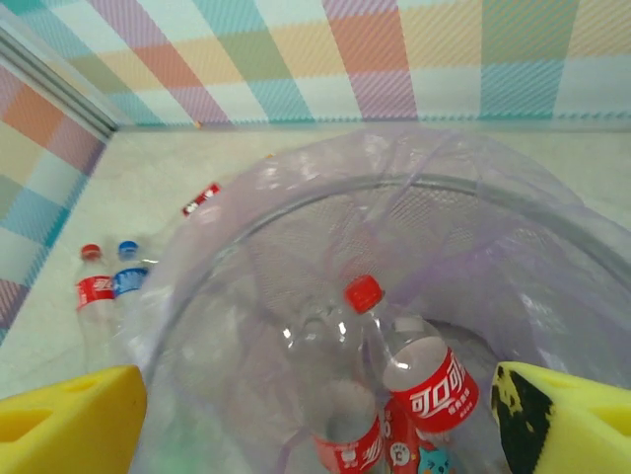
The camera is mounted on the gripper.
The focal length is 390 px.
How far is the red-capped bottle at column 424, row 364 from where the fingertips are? That's about 22.9 centimetres.
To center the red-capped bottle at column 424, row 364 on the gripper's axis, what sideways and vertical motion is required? The gripper should go 8.5 centimetres right and 14.5 centimetres down.
